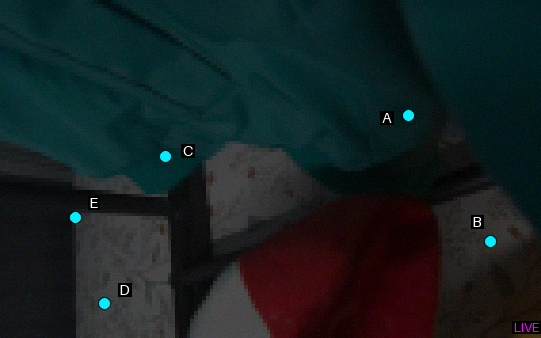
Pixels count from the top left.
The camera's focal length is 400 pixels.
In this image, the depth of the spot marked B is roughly 0.274 meters.
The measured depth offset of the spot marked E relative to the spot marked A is 0.649 meters.
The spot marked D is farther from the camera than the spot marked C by 0.390 meters.
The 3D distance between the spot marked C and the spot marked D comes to 0.486 meters.
